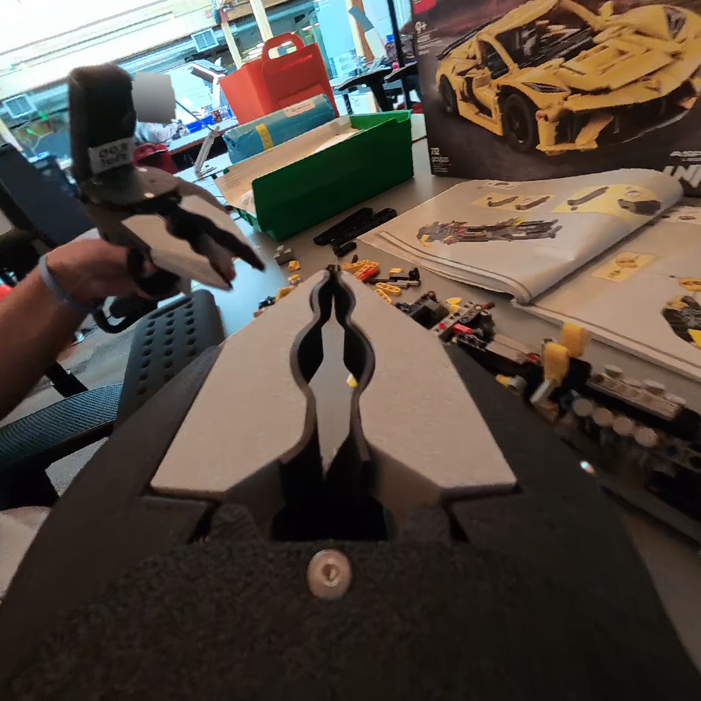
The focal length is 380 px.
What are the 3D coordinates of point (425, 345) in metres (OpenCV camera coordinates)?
(0.018, -0.002, 0.097)

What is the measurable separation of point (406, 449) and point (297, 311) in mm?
52

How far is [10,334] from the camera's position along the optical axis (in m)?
0.355

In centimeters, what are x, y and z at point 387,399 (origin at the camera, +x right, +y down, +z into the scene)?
(0.8, 1.0, 8.2)

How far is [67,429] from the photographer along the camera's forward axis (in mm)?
392

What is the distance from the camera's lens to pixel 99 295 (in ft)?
1.176

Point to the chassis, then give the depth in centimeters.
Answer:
(609, 400), 18.2 centimeters

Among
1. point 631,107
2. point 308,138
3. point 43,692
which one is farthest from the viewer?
point 308,138

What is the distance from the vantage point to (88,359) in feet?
6.594

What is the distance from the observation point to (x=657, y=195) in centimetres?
32.4

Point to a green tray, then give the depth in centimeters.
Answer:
(325, 175), 54.3 centimeters

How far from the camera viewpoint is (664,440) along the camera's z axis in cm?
16.9

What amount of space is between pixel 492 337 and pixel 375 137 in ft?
1.372

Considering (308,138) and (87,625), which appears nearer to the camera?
(87,625)

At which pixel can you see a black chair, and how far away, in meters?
[159,341], 0.389 meters

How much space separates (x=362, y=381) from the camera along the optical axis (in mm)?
103

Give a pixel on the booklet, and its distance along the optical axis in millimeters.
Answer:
(569, 253), 308 millimeters

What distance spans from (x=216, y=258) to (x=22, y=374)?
0.243m

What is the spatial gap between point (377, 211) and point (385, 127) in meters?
0.130

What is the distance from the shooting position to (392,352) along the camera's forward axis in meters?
0.094

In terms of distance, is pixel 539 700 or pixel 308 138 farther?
pixel 308 138
